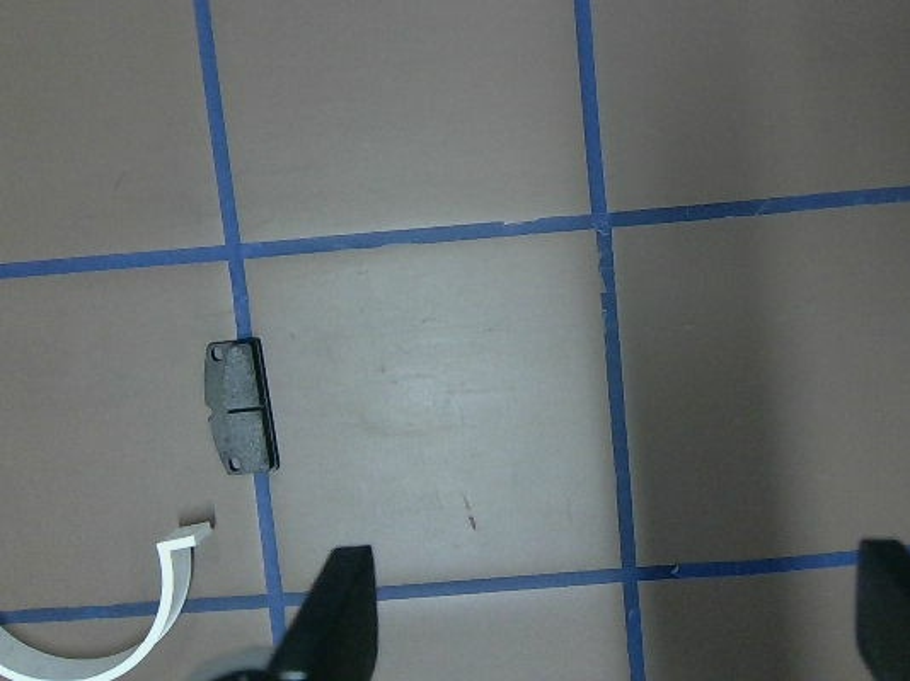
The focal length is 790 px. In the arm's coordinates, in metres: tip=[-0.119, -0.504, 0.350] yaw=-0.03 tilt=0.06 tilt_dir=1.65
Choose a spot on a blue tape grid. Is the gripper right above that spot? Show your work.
Blue tape grid: at (600, 220)
Going straight down, the gripper lands at: (577, 334)
Gap right in the picture: about 0.016 m
Gap up in the picture: about 0.074 m
Picture right, in the arm's axes = (cos(yaw), sin(yaw)) = (cos(-0.03), sin(-0.03)) = (1.000, -0.030)
Picture up, in the arm's axes = (-sin(yaw), cos(yaw)) = (0.030, 1.000)
Move = gap right * picture right + gap up * picture up = 0.016 * (1.000, -0.030) + 0.074 * (0.030, 1.000) = (0.018, 0.074) m
Target = tip + move = (-0.119, -0.504) + (0.018, 0.074) = (-0.101, -0.430) m
Distance to move = sqrt(0.018^2 + 0.074^2) = 0.076 m
Lined up (within 0.02 m)? 0.076 >= 0.02, so no
